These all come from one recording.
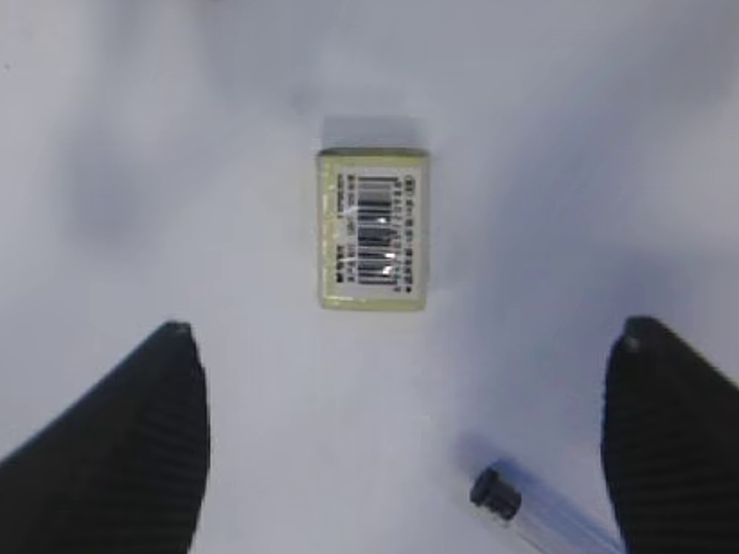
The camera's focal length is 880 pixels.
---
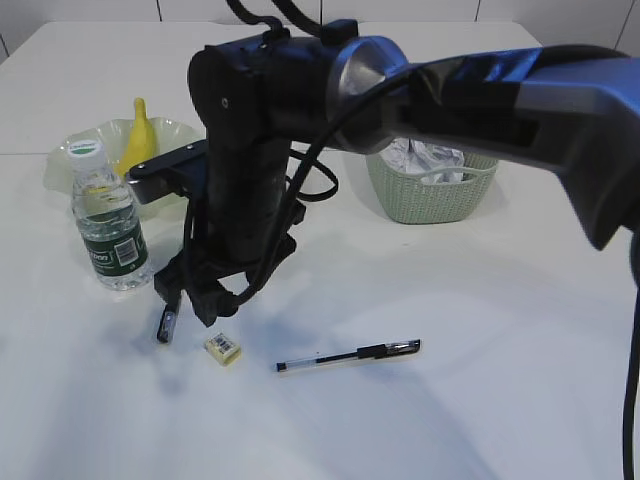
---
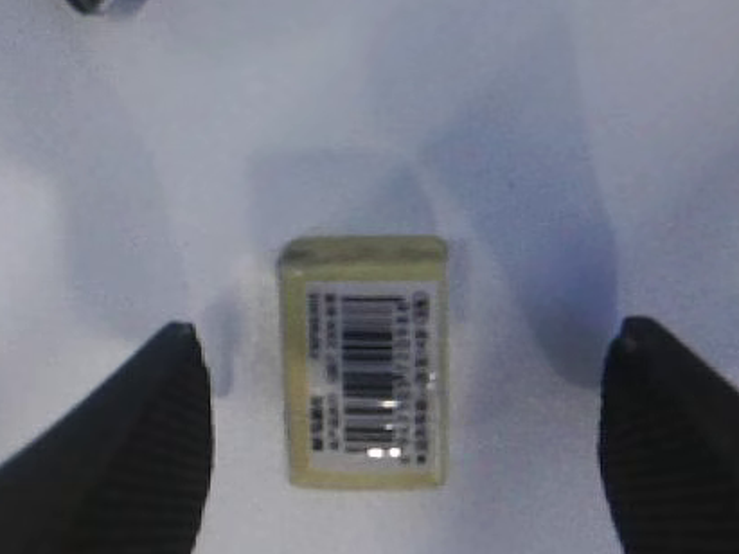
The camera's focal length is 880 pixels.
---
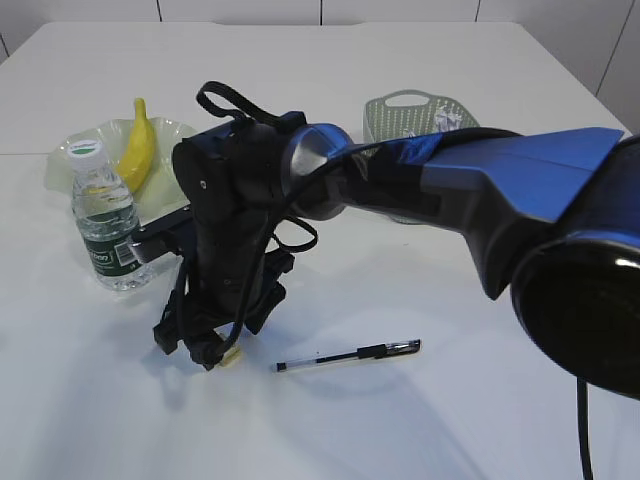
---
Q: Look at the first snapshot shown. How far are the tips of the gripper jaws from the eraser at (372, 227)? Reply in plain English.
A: It's 54 mm.
